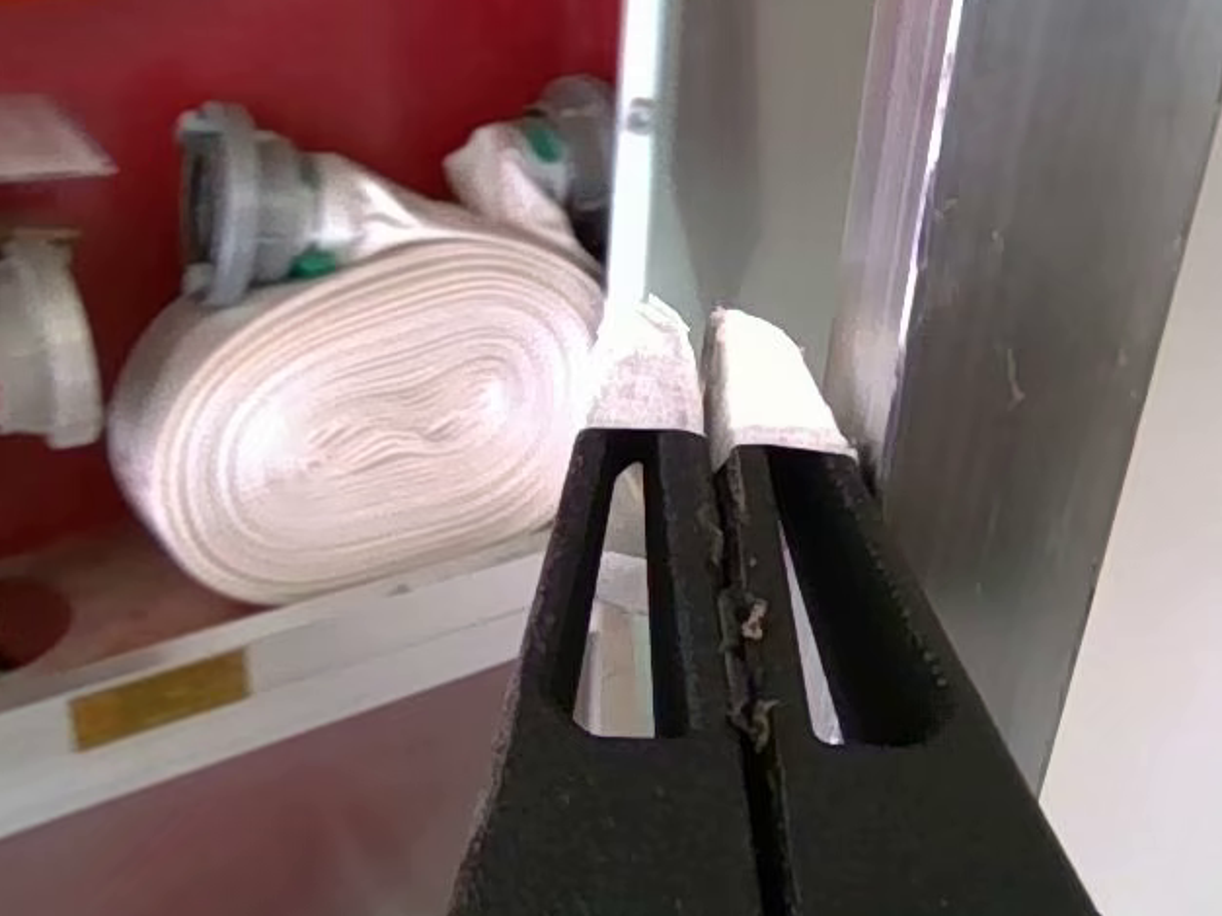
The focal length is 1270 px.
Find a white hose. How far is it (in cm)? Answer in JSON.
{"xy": [345, 412], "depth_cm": 72.0}
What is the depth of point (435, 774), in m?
0.807
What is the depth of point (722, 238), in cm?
69.0
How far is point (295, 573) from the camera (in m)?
0.722
